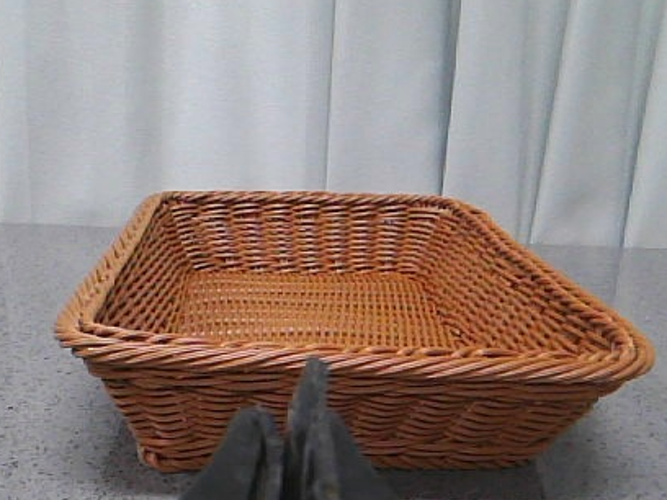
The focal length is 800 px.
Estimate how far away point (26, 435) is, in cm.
37.2
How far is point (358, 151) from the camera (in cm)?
77.4
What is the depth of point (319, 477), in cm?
9.3
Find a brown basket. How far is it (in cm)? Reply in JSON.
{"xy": [358, 358], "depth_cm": 30.0}
